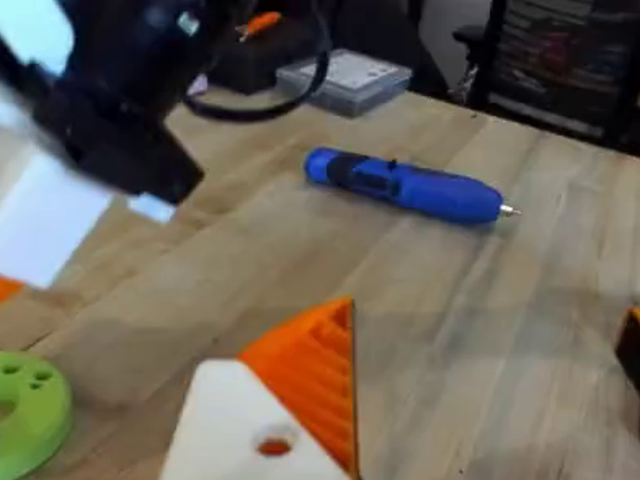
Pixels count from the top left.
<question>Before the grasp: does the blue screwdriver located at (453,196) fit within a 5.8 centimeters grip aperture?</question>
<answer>yes</answer>
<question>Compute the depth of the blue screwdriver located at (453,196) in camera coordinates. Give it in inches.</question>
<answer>~23.2 inches</answer>
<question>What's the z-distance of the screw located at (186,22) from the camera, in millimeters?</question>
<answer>~211 millimeters</answer>
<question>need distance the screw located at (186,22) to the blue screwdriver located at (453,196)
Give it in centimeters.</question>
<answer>~41.1 centimeters</answer>
